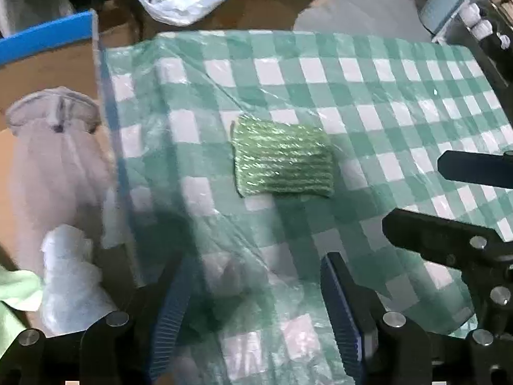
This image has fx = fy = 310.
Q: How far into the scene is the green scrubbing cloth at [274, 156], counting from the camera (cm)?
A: 30
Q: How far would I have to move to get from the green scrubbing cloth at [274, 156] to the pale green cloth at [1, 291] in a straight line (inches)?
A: 10
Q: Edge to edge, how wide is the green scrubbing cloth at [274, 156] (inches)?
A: 3
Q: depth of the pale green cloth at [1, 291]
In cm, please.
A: 15
